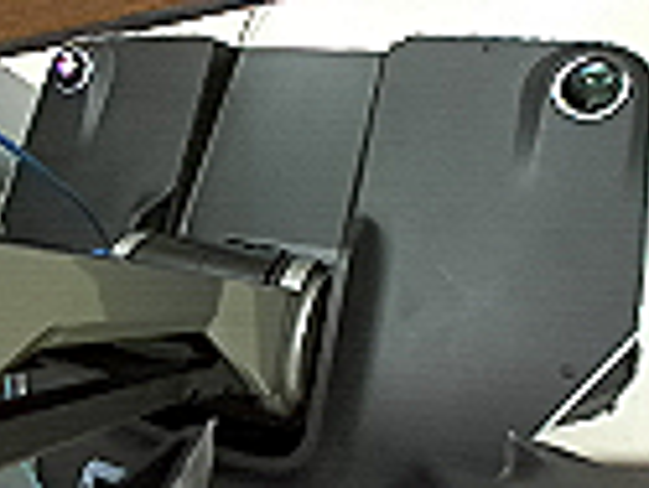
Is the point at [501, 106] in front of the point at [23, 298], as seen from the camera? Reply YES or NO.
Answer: NO
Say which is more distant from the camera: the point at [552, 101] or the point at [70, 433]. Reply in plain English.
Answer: The point at [552, 101], it's more distant.
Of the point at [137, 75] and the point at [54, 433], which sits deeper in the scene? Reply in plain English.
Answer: The point at [137, 75] is farther.
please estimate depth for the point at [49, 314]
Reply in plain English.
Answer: 15.6 centimetres or so.
